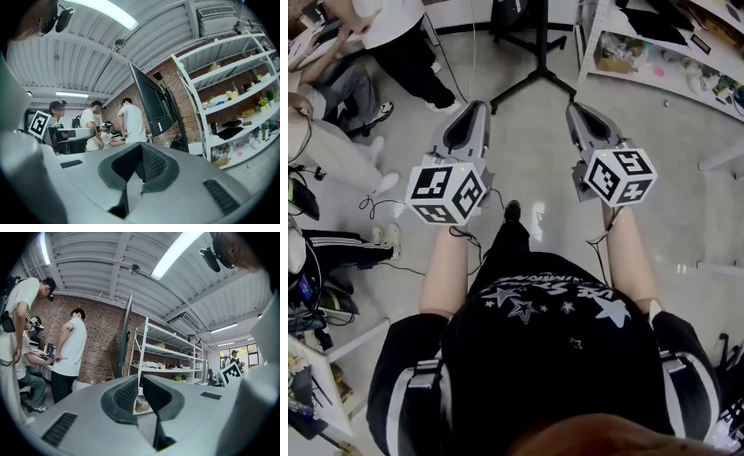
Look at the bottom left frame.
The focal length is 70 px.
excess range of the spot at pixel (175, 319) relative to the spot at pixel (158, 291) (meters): 0.6
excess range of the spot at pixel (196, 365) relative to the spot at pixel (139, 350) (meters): 0.3
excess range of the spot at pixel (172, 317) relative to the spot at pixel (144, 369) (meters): 1.0
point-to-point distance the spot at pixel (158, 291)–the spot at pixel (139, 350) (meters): 1.7
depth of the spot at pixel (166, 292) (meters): 1.5
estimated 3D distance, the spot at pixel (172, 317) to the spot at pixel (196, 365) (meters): 2.1
